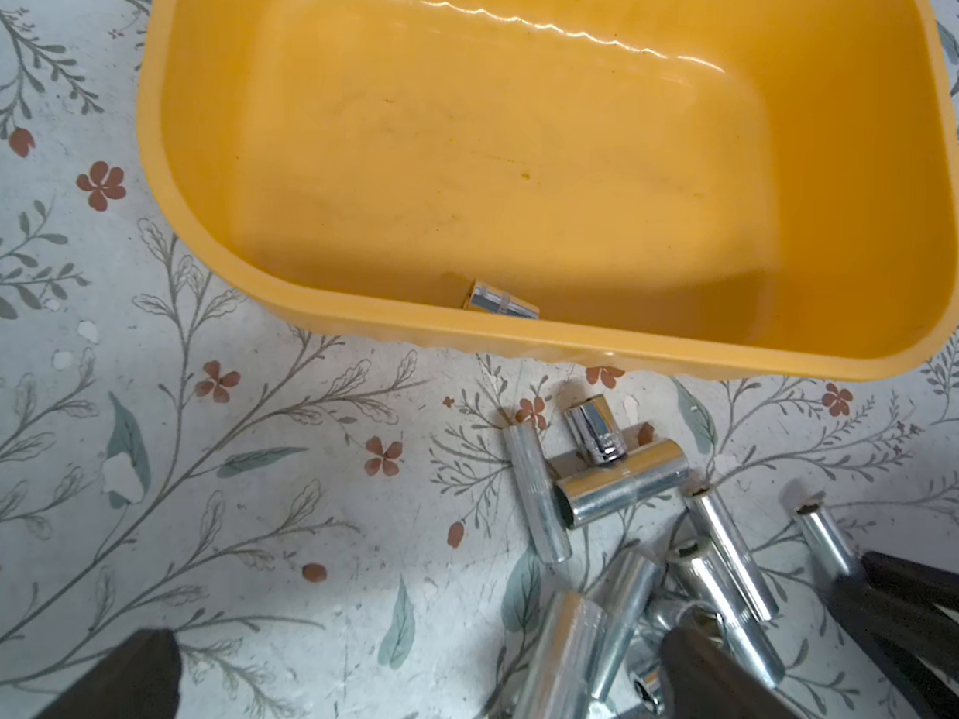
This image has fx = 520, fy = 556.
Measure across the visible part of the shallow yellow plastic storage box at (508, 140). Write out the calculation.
True size ≈ 24.7 cm
Edges: (140, 140), (955, 140)
Apparent size = 955 − 140 = 815 px
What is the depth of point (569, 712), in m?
0.158
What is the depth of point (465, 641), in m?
0.176
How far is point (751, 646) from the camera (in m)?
0.185
